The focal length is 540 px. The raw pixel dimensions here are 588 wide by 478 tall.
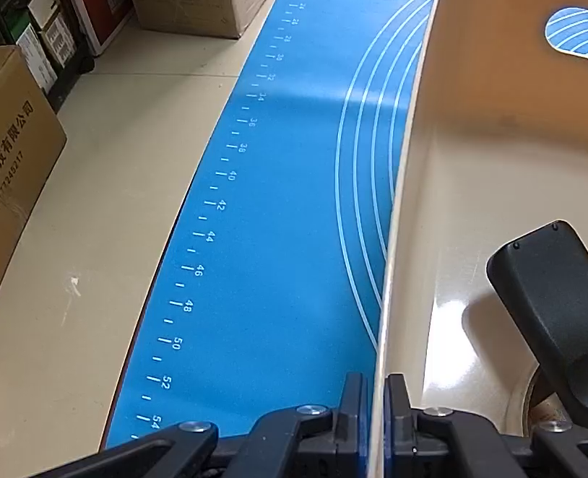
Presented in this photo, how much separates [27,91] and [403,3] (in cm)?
68.0

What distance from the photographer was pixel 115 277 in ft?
2.582

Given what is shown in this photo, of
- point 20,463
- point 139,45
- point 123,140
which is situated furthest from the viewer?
point 139,45

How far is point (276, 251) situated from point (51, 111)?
2.513 feet

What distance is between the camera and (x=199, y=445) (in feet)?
0.284

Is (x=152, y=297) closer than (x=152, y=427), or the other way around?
(x=152, y=427)

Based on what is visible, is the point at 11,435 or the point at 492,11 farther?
the point at 11,435

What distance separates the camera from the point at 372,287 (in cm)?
25.8

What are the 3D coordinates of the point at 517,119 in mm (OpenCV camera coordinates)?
(127, -70, 287)

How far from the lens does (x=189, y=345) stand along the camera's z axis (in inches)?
9.88

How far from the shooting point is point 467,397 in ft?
0.723

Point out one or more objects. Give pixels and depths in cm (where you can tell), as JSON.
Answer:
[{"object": "blue silicone mat", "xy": [261, 190], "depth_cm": 29.3}, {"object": "black remote control", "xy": [572, 320], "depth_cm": 19.6}, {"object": "beige bin", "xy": [420, 125]}]

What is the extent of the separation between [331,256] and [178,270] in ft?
0.258

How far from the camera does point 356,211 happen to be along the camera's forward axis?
281 mm

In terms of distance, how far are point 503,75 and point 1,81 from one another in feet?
2.476

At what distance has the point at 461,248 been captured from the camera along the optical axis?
0.260 meters

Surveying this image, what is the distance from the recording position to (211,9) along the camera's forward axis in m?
0.987

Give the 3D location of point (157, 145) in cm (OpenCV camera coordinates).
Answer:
(-24.1, -16.2, 91.3)
